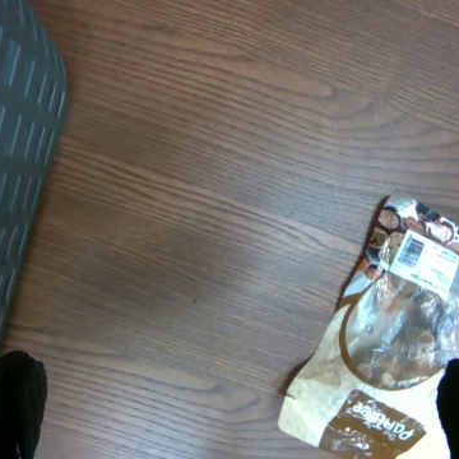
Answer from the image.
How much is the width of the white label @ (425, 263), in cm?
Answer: Probably around 4.9 centimeters.
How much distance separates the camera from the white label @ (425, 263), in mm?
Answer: 347 millimeters, roughly.
